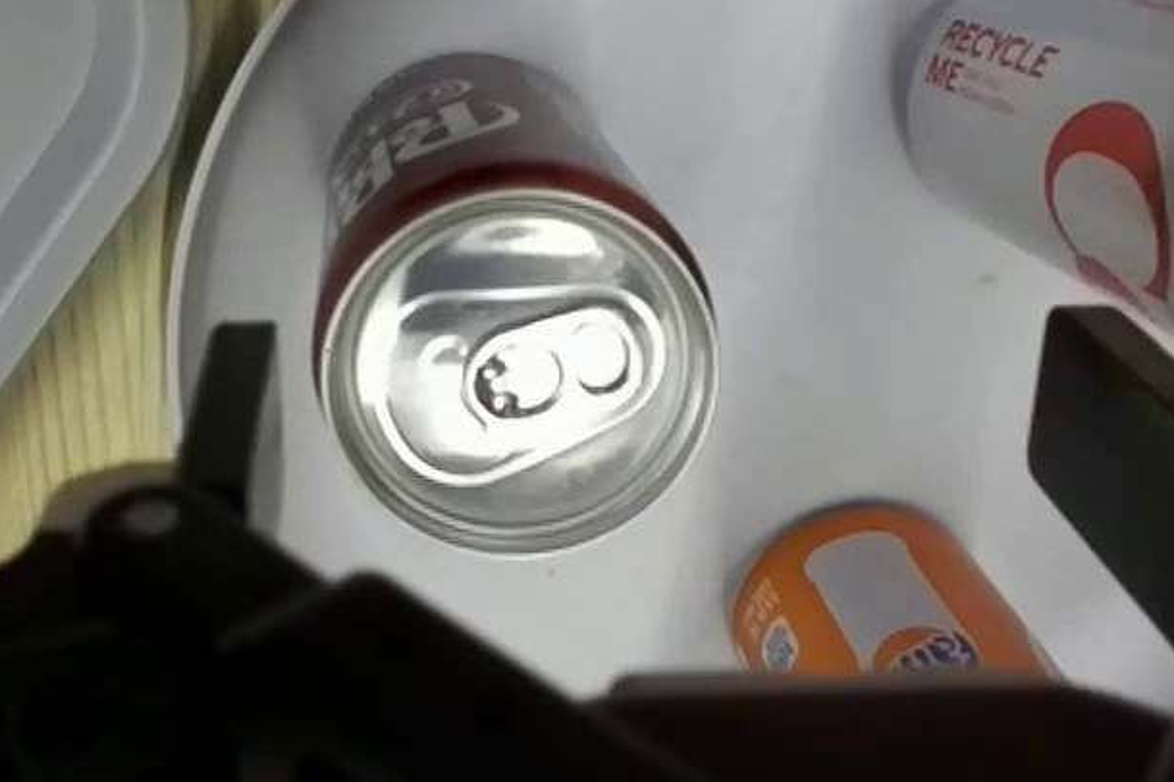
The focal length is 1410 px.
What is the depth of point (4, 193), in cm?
28.8
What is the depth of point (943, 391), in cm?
30.9
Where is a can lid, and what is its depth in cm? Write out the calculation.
Pixel: (523, 326)
Edge pixels: (346, 449), (700, 288)
Span in pixels = sqrt((700 - 346)^2 + (449 - 288)^2) = 389 px
Real span ≈ 5.3 cm
Depth = focal length * real span / span in pixels = 1410 * 5.3 / 389 = 19.2 cm
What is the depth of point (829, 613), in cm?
28.5
